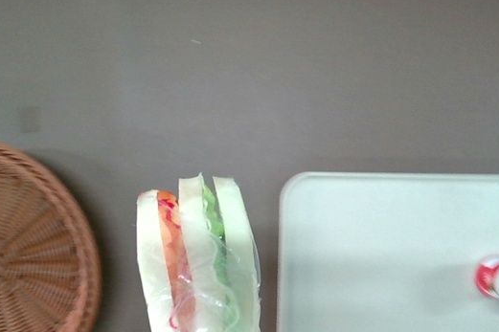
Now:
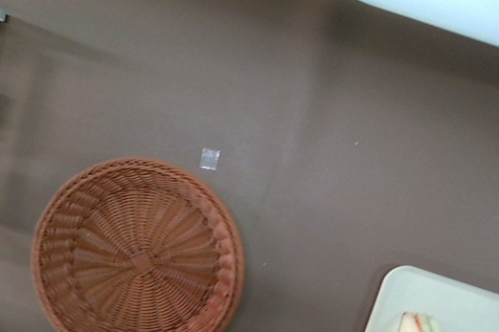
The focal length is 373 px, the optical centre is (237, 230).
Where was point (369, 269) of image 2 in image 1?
[263, 192]
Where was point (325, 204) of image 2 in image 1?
[184, 128]
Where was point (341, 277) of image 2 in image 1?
hidden
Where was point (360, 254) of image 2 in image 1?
[247, 177]
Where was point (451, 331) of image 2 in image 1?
[389, 238]
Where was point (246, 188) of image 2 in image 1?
[83, 139]
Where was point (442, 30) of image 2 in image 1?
out of view
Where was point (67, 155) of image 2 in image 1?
out of view
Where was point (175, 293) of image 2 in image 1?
[39, 291]
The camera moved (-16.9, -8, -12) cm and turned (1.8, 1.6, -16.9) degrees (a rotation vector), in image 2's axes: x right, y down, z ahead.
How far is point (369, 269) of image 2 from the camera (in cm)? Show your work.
Match in image 1: (263, 192)
Lens distortion: small
Corrected for the turn = (263, 192) rotated by (-1.8, -1.6, 16.9) degrees = (261, 211)
Parallax in x = 261 − 369 = -108 px
Pixels from centre = 261 − 237 = 24 px
Depth = (focal length × move right − pixels from centre × move ahead) ÷ parallax = (373 × (-16.9) − 24 × (-12)) ÷ (-108) = (-6303.7 − (-288)) ÷ (-108) = -6015.7 ÷ (-108) = 55.7 cm
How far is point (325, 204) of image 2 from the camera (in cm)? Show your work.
Match in image 1: (184, 128)
Lens distortion: small
Corrected for the turn = (184, 128) rotated by (-1.8, -1.6, 16.9) degrees = (204, 128)
Parallax in x = 204 − 325 = -121 px
Pixels from centre = 204 − 237 = -33 px
Depth = (focal length × move right − pixels from centre × move ahead) ÷ parallax = (373 × (-16.9) − (-33) × (-12)) ÷ (-121) = (-6303.7 − 396) ÷ (-121) = -6699.7 ÷ (-121) = 55.4 cm
